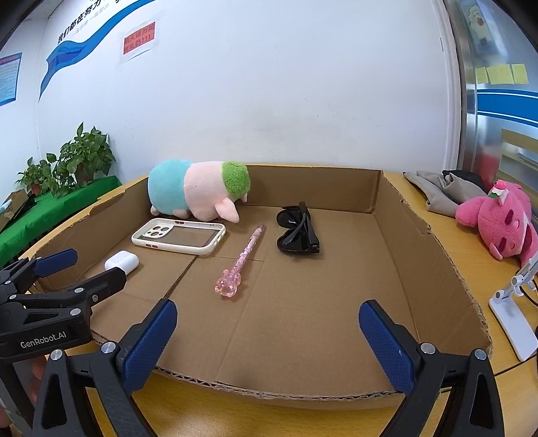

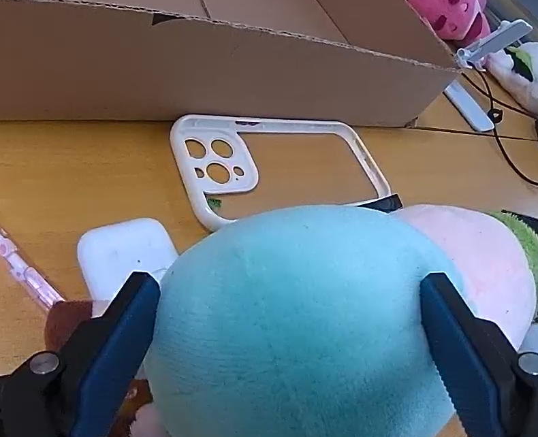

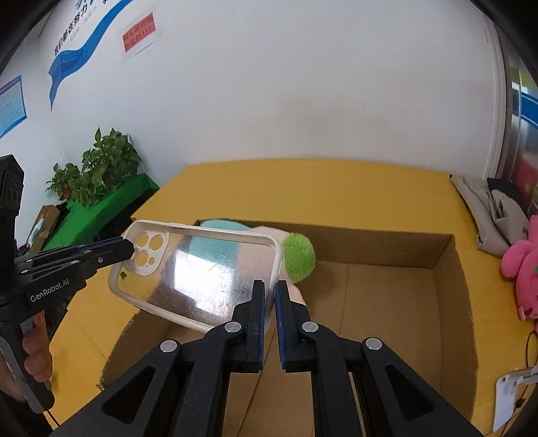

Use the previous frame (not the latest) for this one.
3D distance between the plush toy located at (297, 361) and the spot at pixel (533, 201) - 47.1 cm
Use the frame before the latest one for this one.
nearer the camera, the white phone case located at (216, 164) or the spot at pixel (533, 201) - the white phone case located at (216, 164)
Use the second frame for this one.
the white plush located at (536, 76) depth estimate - 58.3 cm
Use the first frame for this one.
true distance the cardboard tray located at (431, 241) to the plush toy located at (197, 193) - 31.1 cm
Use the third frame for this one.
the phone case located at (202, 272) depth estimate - 15.3 cm
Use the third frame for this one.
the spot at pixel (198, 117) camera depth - 71.1 cm
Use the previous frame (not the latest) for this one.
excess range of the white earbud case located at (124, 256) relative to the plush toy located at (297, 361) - 7.1 cm
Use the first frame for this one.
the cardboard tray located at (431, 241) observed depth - 15.6 cm
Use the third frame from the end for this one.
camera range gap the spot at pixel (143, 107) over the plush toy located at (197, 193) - 51.3 cm
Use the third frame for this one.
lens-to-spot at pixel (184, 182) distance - 73.6 cm
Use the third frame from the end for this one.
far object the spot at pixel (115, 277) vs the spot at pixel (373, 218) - the spot at pixel (373, 218)
